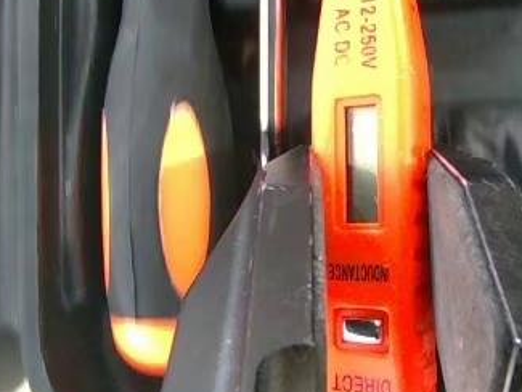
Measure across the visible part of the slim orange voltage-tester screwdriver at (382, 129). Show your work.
Actual size ~ 1.8 cm
Endpoints: (312, 131), (430, 128)
Apparent size = sqrt((430 - 312)**2 + (131 - 128)**2) = 118 px
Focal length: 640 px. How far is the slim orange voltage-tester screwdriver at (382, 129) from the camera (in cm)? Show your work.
Depth = focal length * actual size / apparent size = 640 * 1.8 / 118 = 9.8 cm
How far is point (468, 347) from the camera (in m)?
0.070
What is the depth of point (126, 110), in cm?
10.4
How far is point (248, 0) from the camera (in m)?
0.113
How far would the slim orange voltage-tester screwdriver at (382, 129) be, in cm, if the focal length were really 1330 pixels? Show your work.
Depth = focal length * actual size / apparent size = 1330 * 1.8 / 118 = 20.3 cm
